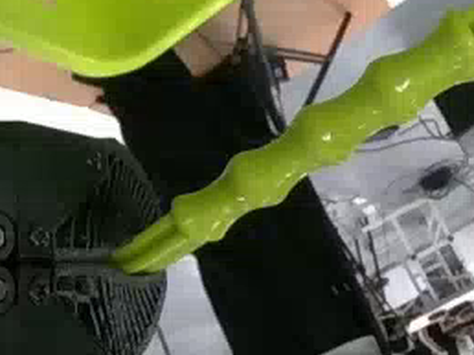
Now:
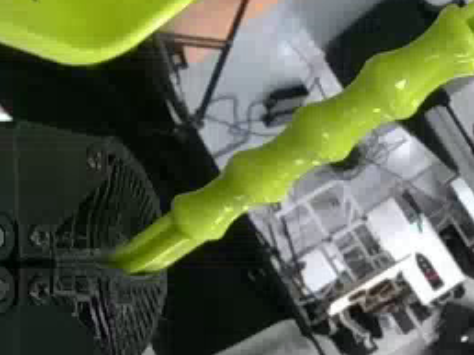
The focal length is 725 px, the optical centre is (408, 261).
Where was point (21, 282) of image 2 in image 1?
on the gripper
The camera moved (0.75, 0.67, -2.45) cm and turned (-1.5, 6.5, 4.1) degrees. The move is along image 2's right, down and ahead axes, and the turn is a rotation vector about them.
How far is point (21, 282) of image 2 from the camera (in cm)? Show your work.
Same point in image 1: it moves with the camera, so can't triangulate
Depth by eye ≈ 18.1 cm
